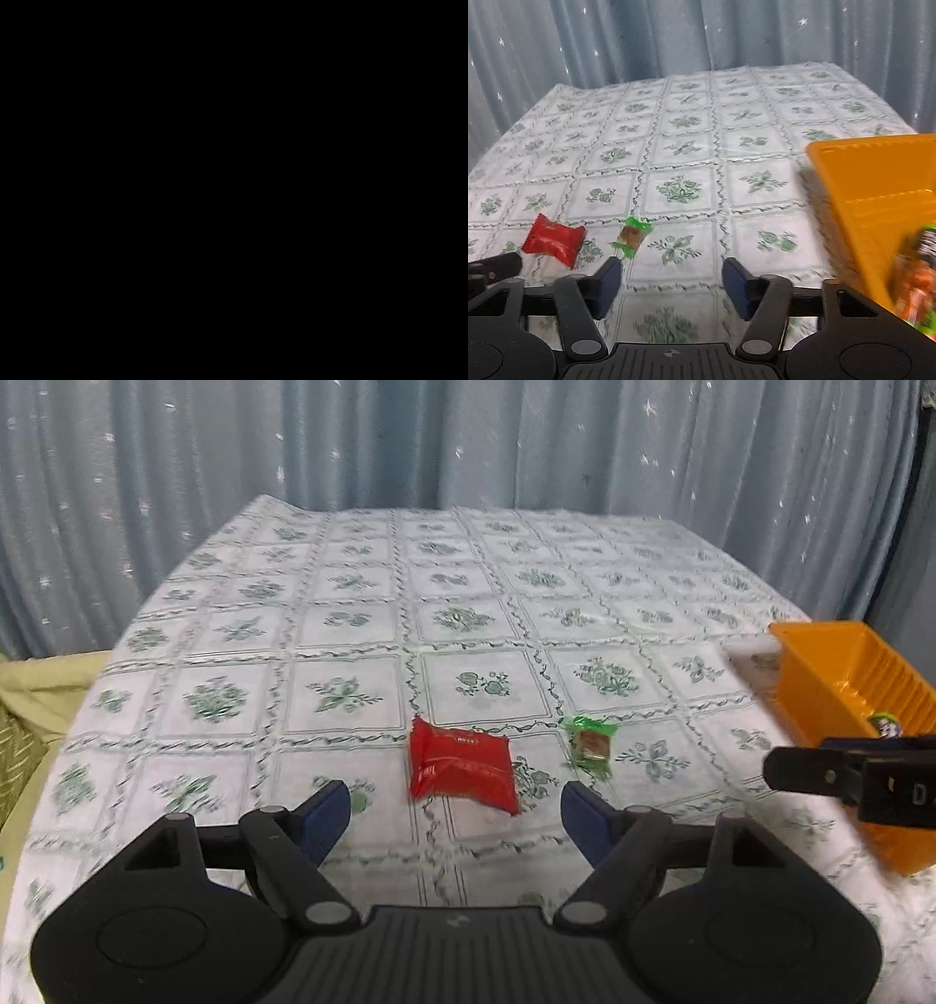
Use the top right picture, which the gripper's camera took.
range to the orange bin seen at 898,174 ... 28 cm
the green candy seen at 631,236 vs the spot at 736,108 nearer ... The green candy seen at 631,236
the spot at 657,193 observed depth ... 35 cm
